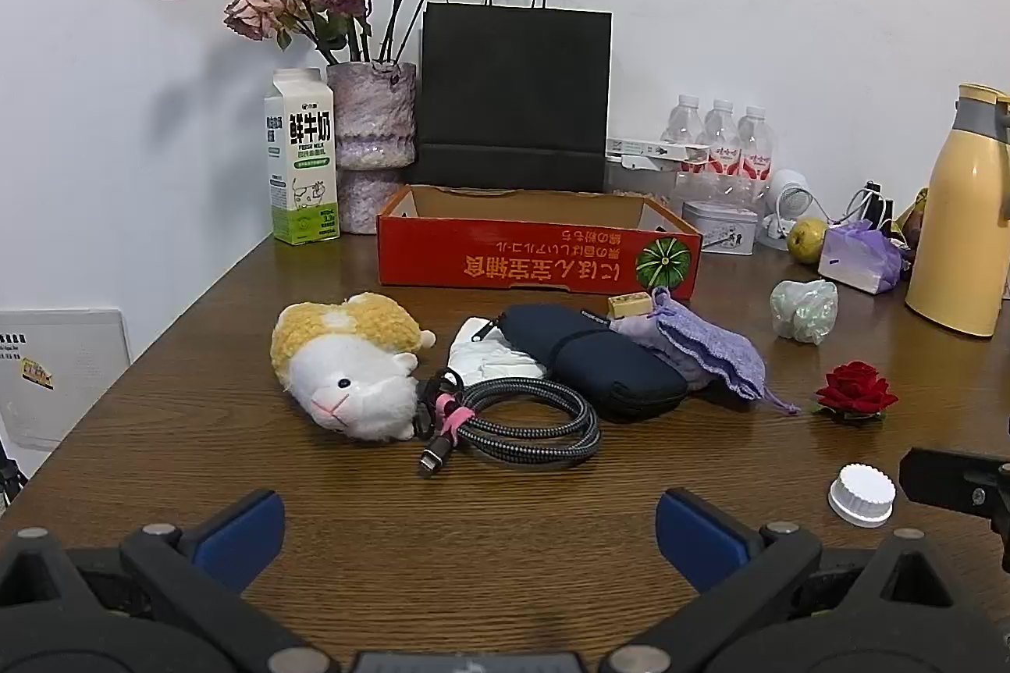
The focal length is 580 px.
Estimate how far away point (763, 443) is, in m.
0.331
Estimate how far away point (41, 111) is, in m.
0.771
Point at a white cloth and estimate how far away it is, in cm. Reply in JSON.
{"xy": [475, 360], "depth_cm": 40.2}
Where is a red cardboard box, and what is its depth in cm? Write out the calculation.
Location: (597, 243)
Endpoints: (378, 233), (699, 249)
Apparent span = sqrt((699 - 378)^2 + (249 - 233)^2) = 321 px
Real span: about 32.1 cm
Depth = focal length * real span / apparent span = 580 * 32.1 / 321 = 58.0 cm
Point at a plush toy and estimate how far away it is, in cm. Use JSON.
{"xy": [346, 360], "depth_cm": 31.8}
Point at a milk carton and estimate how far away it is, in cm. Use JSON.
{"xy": [298, 109], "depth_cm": 66.8}
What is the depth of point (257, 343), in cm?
45.0
